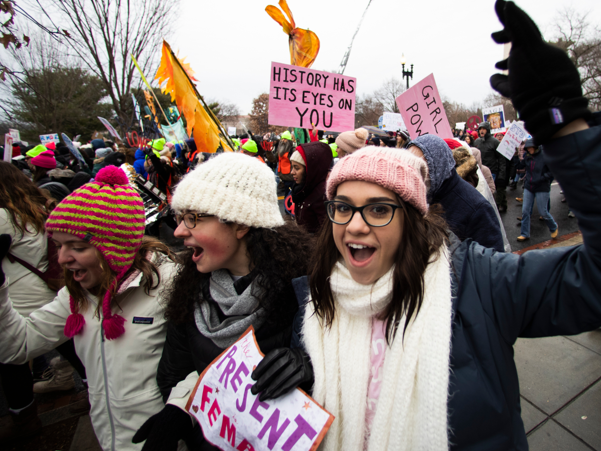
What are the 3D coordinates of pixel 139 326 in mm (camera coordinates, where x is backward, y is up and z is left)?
(-1835, -541, 856)

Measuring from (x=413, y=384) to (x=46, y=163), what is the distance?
6381 mm

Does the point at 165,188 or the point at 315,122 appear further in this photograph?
the point at 165,188

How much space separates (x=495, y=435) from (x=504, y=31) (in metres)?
1.23

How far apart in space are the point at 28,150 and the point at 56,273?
13.6 m

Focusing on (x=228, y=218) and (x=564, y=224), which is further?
(x=564, y=224)

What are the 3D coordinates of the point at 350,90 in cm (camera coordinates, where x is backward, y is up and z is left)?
(-430, 175, -66)

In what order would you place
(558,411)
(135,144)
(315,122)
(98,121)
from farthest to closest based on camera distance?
(98,121) > (135,144) > (315,122) > (558,411)

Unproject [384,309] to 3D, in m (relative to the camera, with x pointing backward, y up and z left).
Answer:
(-1.30, -0.33, -0.33)

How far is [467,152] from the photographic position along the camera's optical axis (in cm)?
345

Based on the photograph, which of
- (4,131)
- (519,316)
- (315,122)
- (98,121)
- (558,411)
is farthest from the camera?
(98,121)

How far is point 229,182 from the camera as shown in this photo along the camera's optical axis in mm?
1660

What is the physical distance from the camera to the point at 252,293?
5.27 ft

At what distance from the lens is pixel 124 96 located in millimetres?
18094

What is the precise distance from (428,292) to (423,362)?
24 centimetres

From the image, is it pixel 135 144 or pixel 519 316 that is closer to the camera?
pixel 519 316

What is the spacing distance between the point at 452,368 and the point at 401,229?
526 millimetres

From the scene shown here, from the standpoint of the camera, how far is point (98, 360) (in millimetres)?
1846

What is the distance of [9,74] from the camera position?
244 cm

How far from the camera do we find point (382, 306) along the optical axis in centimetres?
127

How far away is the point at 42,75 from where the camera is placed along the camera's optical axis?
14443 millimetres

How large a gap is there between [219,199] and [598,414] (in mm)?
3373

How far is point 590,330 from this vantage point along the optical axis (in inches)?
32.0
